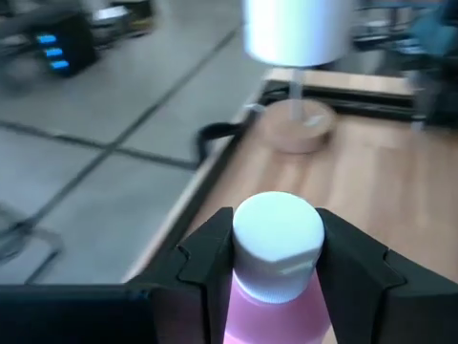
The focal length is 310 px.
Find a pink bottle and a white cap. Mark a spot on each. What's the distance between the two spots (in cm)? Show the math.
Pink bottle: at (278, 311), depth ≈ 9.5 cm
White cap: at (278, 225), depth ≈ 9.0 cm
Gap across the image ≈ 2.8 cm
Depth gap = 9.5 - 9.0 = 0.5 cm
Total distance = √(gap across the image² + depth gap²) = √(2.8² + 0.5²) = 2.8 cm
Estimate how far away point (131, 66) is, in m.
3.12
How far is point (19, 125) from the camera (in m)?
2.46
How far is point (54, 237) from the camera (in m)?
1.56
